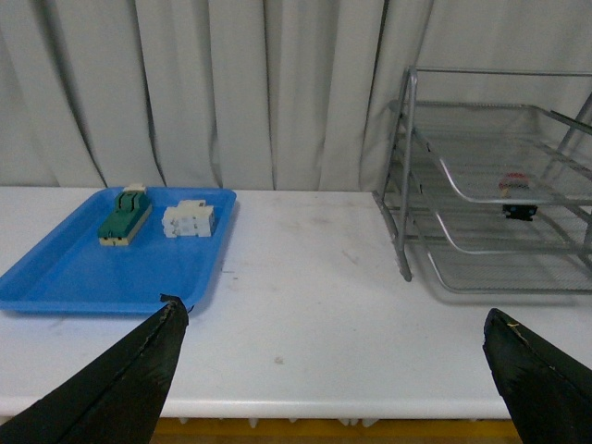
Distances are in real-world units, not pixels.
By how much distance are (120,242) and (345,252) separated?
359 mm

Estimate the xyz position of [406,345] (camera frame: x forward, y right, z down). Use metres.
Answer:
(0.426, 0.128, 0.137)

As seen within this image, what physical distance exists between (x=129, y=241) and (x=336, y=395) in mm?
408

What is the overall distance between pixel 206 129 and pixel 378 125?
320 mm

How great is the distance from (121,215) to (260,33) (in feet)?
1.237

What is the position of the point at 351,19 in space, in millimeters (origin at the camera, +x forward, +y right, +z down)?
(579, 87, -328)

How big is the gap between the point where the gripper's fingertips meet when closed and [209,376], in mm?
329

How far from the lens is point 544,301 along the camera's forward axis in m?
0.492

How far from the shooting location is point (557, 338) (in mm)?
440

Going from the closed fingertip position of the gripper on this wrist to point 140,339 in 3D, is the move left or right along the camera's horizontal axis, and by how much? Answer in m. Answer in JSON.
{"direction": "left", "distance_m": 0.043}

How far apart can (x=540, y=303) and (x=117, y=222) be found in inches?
24.99

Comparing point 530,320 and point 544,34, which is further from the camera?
point 544,34

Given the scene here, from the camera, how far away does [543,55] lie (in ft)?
2.026

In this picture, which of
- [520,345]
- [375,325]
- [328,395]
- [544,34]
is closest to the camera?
[520,345]

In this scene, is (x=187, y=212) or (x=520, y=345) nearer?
(x=520, y=345)

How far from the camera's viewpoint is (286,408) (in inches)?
14.07

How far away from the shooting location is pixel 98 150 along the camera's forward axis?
0.714m

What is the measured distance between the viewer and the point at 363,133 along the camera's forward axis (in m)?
0.693

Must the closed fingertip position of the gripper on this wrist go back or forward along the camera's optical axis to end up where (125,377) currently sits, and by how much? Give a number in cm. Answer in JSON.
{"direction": "back", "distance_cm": 3.0}

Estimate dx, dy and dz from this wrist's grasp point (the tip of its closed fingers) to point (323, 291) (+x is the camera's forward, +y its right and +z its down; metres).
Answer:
(0.407, 0.029, 0.067)

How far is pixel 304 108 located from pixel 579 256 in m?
0.505

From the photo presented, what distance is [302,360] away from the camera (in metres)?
0.406

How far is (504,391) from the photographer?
0.089 metres

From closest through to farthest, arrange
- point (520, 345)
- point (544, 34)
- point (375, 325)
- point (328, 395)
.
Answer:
point (520, 345), point (328, 395), point (375, 325), point (544, 34)

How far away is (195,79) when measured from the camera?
2.080ft

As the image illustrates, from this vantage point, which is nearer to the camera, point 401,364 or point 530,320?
point 401,364

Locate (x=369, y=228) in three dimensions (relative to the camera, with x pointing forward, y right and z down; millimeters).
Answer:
(649, 129, 3)
